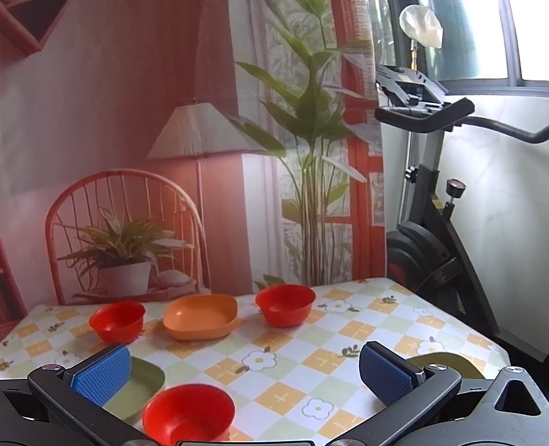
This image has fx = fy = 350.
The spot at (451, 91) vs the spot at (6, 307): is the first one nearer the camera? (Y/N)
N.
closest to cam between the spot at (236, 286) and the spot at (115, 188)? Use a full sentence.
In the comparison between the spot at (236, 286) and the spot at (115, 188), the closer to the camera is the spot at (115, 188).
Could you estimate how far the spot at (267, 87) is from the camera (m)? Use a full sentence.
The spot at (267, 87) sits 0.825 meters from the camera.
I want to know how far the spot at (409, 123) is from the camera. Measure in m. Use a full sentence.
From the viewpoint of this photo, the spot at (409, 123) is 0.678 meters away.
Work out how far the spot at (451, 91) is from the spot at (267, 87). Measure in m. Use a full sentence.
The distance separating the spot at (451, 91) and the spot at (267, 87) is roughly 0.851 meters.
